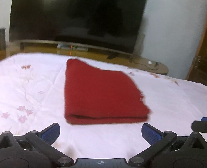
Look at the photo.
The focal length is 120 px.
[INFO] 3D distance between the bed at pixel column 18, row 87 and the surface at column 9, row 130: 166 millimetres
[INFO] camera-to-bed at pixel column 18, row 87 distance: 327 millimetres
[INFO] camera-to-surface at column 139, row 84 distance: 540 millimetres
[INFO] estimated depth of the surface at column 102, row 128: 281 millimetres
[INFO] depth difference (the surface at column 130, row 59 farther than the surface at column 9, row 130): 977 millimetres
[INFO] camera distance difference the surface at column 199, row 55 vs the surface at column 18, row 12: 435 millimetres
